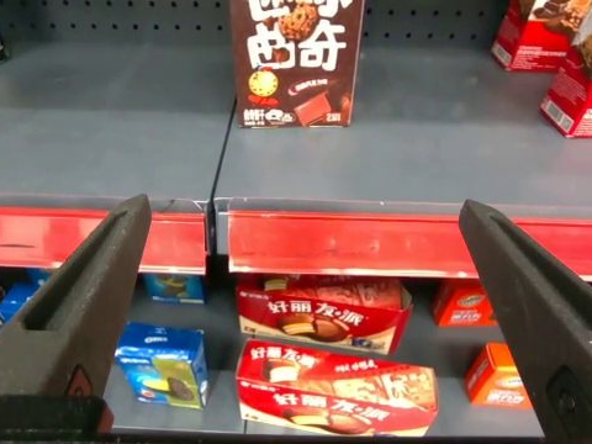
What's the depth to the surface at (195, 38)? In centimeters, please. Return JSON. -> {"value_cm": 47.1}
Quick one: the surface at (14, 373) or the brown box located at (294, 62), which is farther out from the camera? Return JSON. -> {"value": "brown box located at (294, 62)"}
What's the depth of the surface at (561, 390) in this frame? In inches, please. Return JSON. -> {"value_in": 3.2}
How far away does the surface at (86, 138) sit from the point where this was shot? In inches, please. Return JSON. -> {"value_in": 12.6}
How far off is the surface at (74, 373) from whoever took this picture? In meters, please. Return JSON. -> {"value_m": 0.073}
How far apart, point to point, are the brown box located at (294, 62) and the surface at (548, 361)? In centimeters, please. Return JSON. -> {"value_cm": 28.1}
